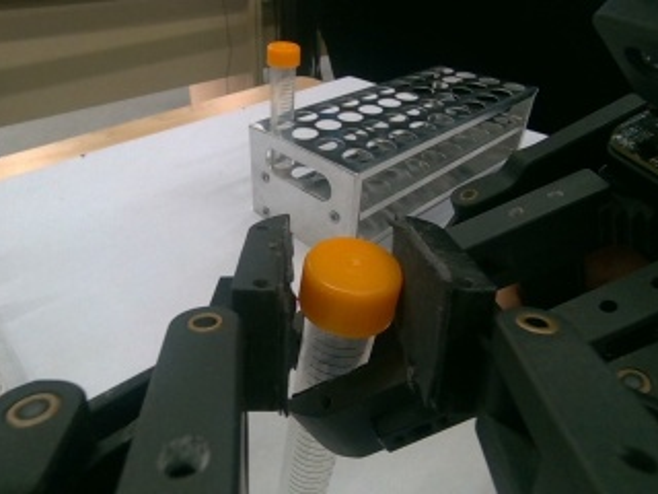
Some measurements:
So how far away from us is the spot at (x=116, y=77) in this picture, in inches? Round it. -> 58 in
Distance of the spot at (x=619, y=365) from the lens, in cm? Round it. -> 8 cm
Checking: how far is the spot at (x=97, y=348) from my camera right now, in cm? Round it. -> 24 cm
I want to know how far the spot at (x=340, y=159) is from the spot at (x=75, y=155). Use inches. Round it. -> 13 in
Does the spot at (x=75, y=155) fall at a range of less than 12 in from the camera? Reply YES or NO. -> NO
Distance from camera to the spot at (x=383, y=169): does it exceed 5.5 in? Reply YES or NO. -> YES
